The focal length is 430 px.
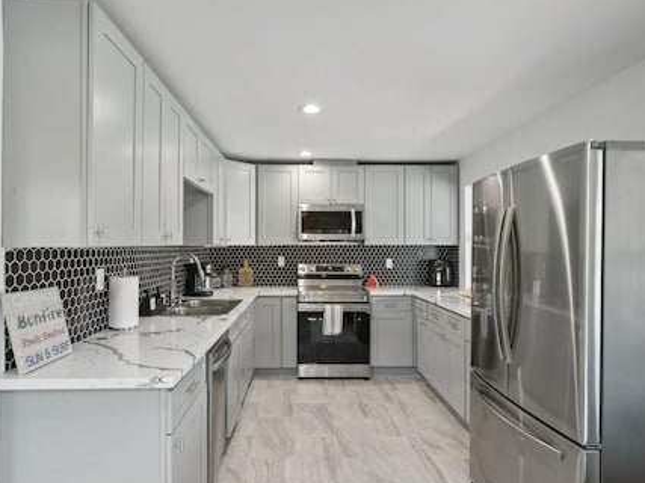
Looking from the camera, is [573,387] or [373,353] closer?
[573,387]

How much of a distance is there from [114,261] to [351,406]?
91.6 inches

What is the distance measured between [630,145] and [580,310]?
2.01 feet

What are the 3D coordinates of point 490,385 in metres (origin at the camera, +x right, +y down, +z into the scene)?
(0.83, 0.72, 2.20)

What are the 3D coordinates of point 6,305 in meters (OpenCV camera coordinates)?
(-1.16, 0.24, 1.53)

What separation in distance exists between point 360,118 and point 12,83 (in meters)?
2.32

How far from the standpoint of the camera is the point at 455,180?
5079 mm

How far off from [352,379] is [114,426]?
10.8 ft

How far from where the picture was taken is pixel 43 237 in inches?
62.0

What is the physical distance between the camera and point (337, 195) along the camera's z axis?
4957 millimetres

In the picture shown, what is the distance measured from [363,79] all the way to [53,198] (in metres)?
1.77

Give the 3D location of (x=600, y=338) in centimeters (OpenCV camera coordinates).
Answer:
(98, 35, 157)

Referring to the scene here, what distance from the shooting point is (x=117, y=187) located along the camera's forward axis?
6.04ft

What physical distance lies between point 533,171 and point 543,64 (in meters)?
0.92

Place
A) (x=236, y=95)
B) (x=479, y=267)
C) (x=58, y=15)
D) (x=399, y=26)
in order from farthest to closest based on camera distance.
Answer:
(x=236, y=95) > (x=479, y=267) > (x=399, y=26) > (x=58, y=15)

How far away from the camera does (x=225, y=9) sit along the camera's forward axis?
1.81m

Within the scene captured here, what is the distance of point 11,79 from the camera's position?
156 centimetres

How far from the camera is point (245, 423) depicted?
3.34 meters

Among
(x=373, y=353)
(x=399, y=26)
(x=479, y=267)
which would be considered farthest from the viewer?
(x=373, y=353)

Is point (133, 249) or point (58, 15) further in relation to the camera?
point (133, 249)

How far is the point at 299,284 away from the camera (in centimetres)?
492

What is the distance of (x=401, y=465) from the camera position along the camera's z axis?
2770 mm

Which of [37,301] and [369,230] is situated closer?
[37,301]
